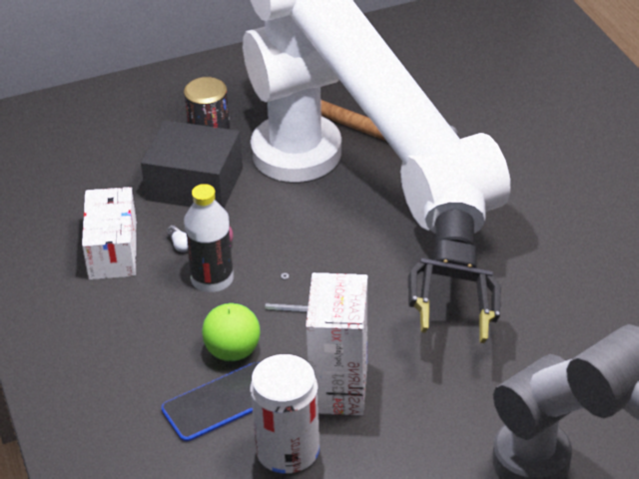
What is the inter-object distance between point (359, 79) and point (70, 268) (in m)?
0.51

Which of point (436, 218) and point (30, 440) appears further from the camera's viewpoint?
point (436, 218)

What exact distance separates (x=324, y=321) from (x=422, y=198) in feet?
1.02

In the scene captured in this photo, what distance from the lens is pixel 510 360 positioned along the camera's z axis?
1.97 metres

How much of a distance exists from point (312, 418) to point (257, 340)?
0.21m

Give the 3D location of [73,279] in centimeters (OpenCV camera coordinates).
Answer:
(-36.0, 5.9, 211.1)

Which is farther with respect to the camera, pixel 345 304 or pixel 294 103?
pixel 294 103

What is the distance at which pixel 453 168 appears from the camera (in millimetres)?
2003

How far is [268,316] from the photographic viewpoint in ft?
6.71

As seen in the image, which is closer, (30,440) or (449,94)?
(30,440)

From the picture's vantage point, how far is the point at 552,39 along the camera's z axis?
2536 millimetres

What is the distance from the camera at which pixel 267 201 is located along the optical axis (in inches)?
87.84

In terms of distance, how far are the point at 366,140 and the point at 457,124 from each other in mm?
154

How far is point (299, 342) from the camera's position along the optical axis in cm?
200.4

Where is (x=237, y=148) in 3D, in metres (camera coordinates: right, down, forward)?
(-0.128, -0.142, 2.240)

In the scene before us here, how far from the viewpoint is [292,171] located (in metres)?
2.24

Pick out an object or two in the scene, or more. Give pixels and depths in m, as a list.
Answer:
- bottle (208, 241): 2.019 m
- jar (285, 413): 1.751 m

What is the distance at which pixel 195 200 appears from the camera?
1994 millimetres
